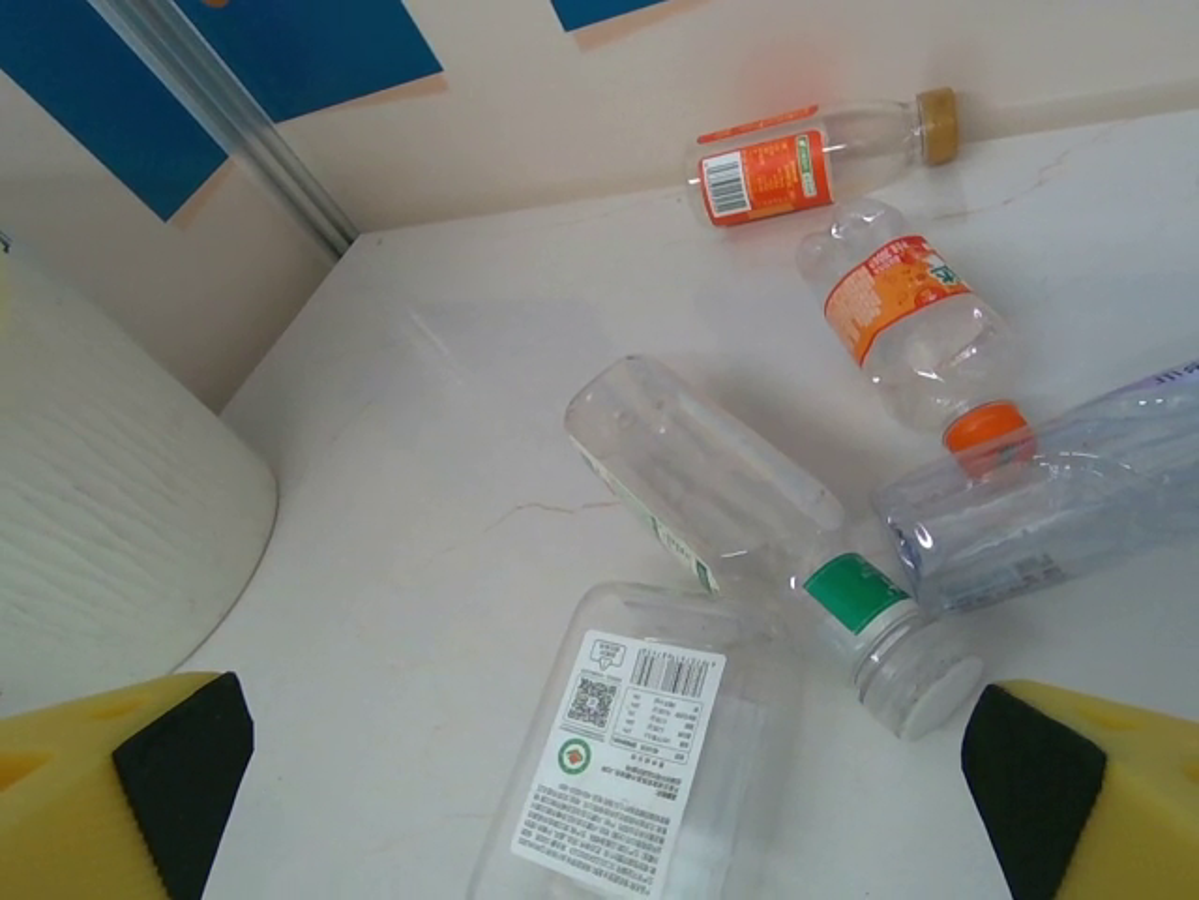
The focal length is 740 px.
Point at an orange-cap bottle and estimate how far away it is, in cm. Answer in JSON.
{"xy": [922, 336], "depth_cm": 31.9}
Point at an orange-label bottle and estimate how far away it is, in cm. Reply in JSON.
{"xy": [905, 276], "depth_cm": 33.1}
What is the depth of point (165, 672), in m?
0.484
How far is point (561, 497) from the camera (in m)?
0.423
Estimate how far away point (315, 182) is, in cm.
77.5
